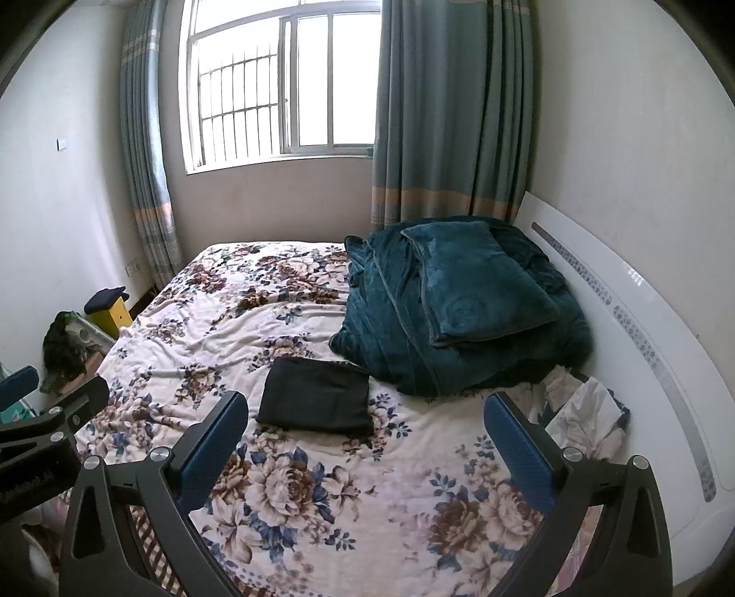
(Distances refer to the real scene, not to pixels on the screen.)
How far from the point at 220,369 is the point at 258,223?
128.4 cm

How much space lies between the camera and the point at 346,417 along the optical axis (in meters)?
0.725

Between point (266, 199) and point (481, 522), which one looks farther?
point (266, 199)

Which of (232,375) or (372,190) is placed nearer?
(232,375)

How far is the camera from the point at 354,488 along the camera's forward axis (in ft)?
1.913

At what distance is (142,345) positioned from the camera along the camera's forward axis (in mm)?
888

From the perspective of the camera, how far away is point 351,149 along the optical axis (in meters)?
1.570

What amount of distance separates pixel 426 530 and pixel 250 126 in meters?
2.294

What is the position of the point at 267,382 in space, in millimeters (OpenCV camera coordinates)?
(-304, 214, 789)

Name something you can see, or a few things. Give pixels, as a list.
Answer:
- white headboard [643, 322]

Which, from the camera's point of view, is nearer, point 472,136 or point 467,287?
point 467,287

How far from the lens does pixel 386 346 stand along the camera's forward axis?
0.868m

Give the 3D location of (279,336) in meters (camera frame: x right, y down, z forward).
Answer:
(-0.328, 0.092, 0.990)

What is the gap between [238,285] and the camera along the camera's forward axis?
1237 mm

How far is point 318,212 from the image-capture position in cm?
175.2

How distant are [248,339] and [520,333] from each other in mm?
922

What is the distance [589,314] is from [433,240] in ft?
2.247

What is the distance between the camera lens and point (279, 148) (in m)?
1.598
